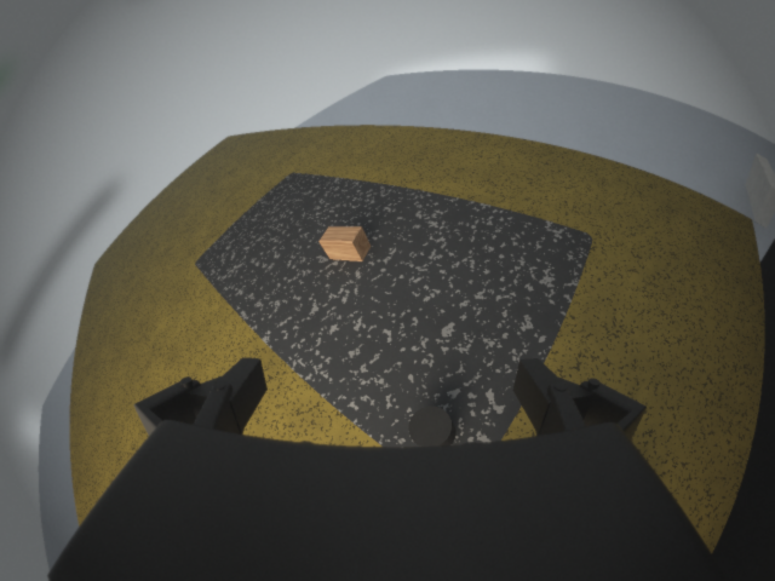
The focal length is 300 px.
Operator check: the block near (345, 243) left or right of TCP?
Left
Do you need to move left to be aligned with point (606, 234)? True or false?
False
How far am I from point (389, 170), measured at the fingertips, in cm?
40.5 centimetres
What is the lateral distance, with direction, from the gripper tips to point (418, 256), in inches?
1.1 inches to the right
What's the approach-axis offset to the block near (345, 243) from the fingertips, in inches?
8.6 inches
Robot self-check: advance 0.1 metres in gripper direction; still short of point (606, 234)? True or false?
True
